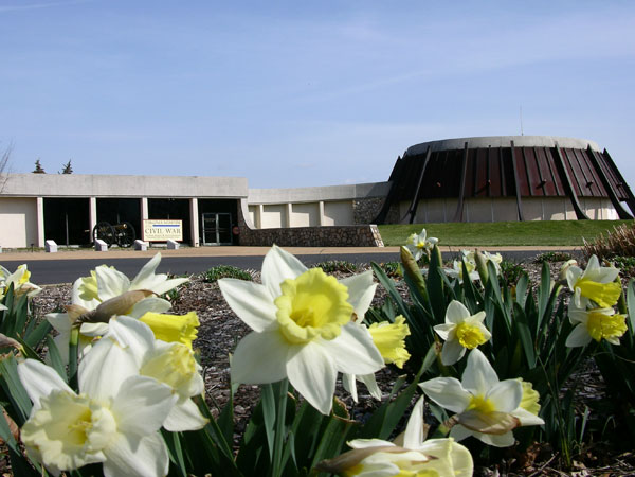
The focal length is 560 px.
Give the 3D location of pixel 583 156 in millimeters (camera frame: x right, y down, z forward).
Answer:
(15693, -4836, 32812)

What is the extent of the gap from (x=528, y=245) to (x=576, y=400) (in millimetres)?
18504

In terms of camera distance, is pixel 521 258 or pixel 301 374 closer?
pixel 301 374

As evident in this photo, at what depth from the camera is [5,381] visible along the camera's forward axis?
1385 mm

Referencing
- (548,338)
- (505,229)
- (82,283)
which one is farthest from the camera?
(505,229)

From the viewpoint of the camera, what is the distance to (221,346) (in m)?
4.21

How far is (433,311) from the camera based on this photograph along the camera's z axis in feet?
9.70

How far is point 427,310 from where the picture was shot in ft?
9.64

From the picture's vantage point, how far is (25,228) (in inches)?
1167

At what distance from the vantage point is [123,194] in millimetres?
30922

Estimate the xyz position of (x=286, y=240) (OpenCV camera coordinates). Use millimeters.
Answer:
(-1572, 80, 28031)

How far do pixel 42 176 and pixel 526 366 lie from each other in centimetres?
3160

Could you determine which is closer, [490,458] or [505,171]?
[490,458]

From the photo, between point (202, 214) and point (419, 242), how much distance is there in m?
30.6

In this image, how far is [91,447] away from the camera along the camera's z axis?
2.57 feet

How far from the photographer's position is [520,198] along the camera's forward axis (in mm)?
30797

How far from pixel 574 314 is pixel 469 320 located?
0.38 m

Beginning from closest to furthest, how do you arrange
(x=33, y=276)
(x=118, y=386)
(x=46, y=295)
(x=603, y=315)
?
(x=118, y=386) < (x=603, y=315) < (x=46, y=295) < (x=33, y=276)

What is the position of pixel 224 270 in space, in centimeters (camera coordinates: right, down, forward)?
(-152, 53, 915)

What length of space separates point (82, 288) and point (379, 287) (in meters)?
5.81

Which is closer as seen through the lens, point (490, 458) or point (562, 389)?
point (490, 458)

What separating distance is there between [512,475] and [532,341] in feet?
1.94

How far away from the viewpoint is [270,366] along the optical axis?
948 mm
